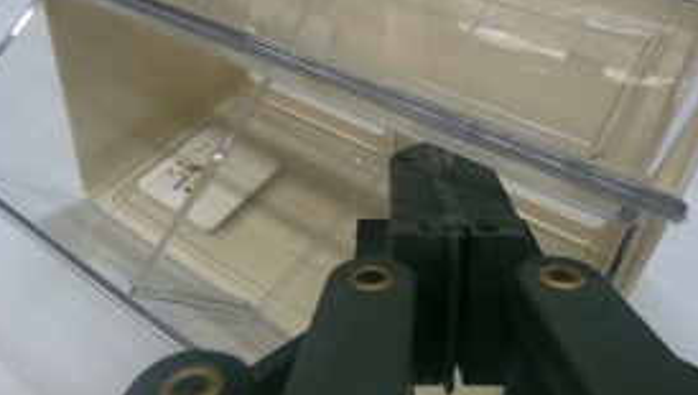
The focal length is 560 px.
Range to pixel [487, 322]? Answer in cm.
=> 8.3cm.
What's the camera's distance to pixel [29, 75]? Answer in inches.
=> 14.5in.
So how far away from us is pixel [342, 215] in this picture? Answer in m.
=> 0.300m.
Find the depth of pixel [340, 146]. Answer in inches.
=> 13.2in.
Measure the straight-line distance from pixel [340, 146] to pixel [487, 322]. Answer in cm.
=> 25.9cm.
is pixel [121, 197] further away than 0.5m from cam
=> No.
